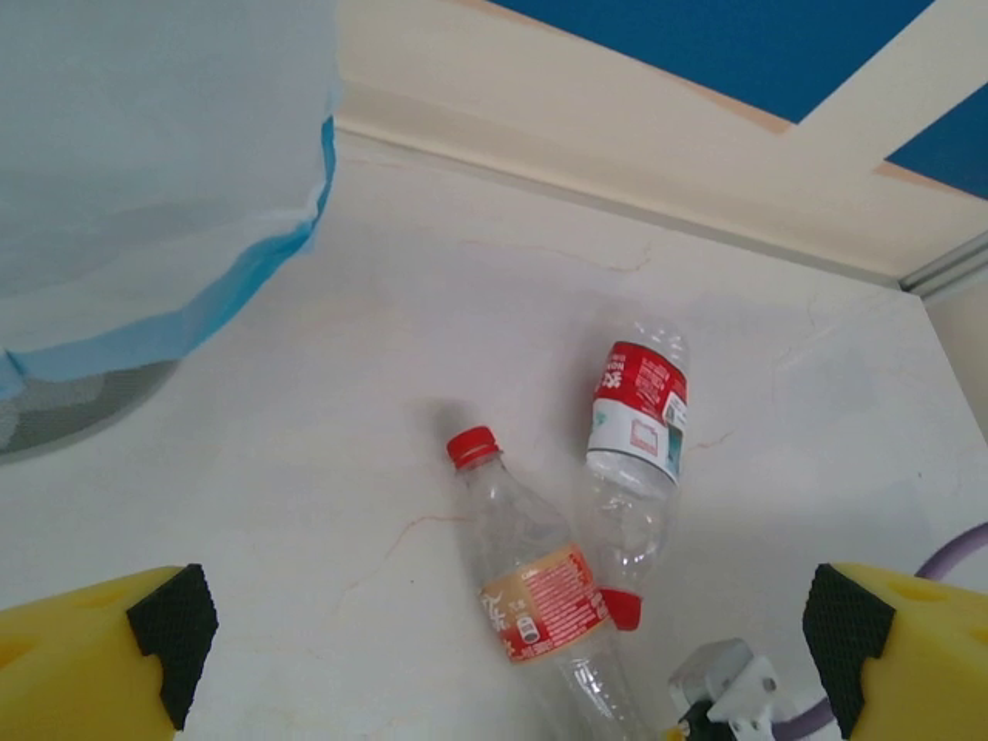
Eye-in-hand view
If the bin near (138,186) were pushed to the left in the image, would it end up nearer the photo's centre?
No
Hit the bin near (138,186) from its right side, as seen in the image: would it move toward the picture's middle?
No
